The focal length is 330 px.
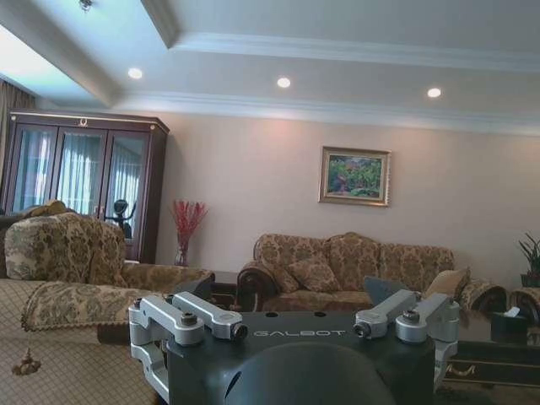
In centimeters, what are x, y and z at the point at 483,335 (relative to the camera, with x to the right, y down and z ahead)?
(111.4, 67.8, 175.1)

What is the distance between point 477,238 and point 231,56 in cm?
329.6

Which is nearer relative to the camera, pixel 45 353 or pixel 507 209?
pixel 45 353

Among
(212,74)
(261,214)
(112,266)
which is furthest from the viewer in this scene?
(261,214)

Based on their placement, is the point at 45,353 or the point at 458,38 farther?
the point at 458,38

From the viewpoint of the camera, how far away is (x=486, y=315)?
7.815ft

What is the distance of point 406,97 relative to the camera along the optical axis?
358.1cm

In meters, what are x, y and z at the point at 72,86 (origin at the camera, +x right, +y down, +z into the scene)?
(-2.014, -1.221, 3.325)

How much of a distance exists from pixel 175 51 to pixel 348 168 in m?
2.15

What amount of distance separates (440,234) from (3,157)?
4.81m

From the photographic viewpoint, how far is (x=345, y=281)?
336.8cm

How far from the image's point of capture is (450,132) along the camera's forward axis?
3875 millimetres

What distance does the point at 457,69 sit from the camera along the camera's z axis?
2.93 meters

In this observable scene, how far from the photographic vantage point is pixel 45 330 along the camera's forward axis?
128.9 centimetres

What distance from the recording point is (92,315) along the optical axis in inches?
51.19

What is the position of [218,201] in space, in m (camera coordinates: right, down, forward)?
(-0.610, -0.070, 3.800)

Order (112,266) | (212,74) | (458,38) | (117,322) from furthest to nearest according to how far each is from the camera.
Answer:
(212,74) → (458,38) → (112,266) → (117,322)

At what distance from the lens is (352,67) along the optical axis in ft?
10.00

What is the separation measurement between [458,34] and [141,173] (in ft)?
10.23

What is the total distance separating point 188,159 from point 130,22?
1560 millimetres

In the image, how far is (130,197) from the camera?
344.0 cm

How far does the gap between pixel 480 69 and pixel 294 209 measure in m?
2.19

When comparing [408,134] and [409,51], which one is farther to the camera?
[408,134]
